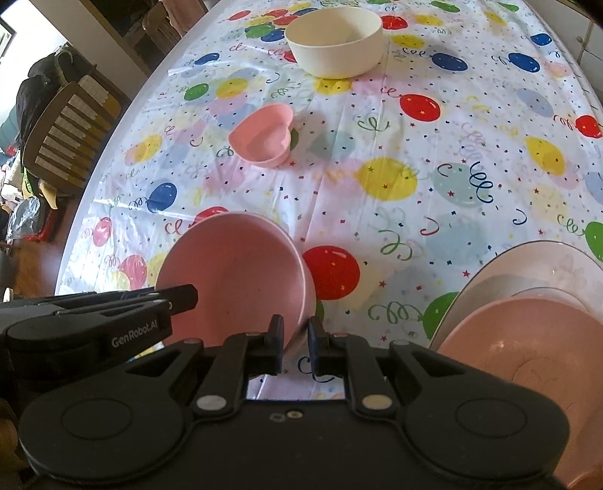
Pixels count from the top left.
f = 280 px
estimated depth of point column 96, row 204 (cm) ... 33.7
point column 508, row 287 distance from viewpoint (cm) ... 14.8
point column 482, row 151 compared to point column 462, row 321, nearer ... point column 462, row 321
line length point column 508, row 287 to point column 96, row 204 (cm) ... 49.0
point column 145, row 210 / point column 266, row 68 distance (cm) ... 24.2
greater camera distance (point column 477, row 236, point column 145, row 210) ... point column 145, row 210
